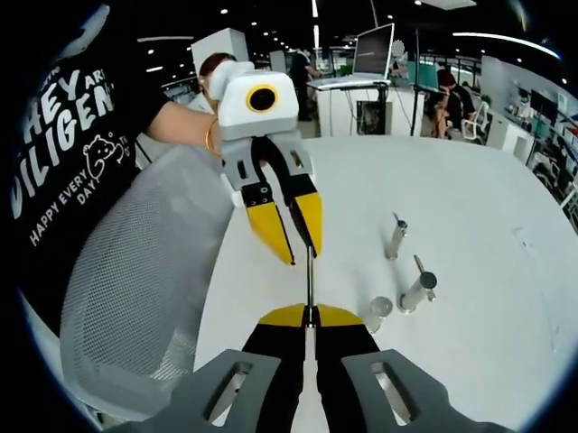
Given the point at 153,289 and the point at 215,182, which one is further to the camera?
the point at 215,182

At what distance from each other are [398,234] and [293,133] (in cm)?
15.9

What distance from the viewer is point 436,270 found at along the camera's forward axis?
20.4 cm

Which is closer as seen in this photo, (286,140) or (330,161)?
(286,140)

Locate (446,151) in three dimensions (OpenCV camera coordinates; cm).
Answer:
(45.1, -21.5, 43.8)

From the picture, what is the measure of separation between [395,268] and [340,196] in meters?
0.164

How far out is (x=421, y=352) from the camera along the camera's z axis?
139 mm

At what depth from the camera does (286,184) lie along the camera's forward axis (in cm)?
15.4

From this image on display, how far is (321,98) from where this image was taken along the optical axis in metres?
1.684

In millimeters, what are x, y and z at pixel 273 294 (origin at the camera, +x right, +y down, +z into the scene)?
(-34, 91, 220)

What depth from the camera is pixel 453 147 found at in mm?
456

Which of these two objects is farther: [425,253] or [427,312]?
[425,253]

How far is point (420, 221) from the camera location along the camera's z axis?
0.268 meters

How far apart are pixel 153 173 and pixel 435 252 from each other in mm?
450

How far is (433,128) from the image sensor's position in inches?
63.36

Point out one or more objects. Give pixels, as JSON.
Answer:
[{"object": "thin cotter pin", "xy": [310, 271]}]

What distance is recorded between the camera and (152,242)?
0.706ft

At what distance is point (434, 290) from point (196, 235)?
37.2cm
